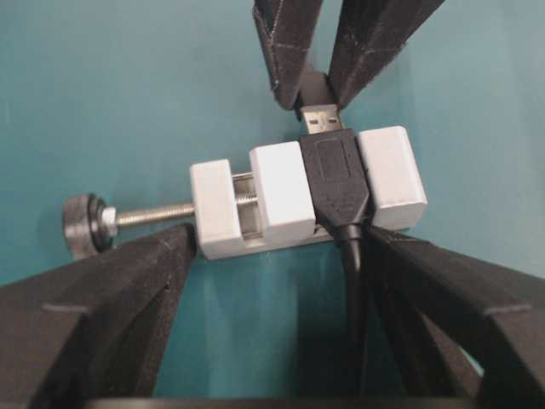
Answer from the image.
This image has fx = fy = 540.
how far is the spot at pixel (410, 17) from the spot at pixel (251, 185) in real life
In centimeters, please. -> About 7 cm.
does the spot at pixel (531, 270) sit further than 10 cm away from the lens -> Yep.
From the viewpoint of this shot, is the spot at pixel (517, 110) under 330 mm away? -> Yep.
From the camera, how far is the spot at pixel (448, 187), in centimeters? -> About 18 cm.
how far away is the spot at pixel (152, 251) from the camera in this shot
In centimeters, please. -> About 11 cm.
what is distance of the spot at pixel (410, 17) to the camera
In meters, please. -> About 0.13 m.
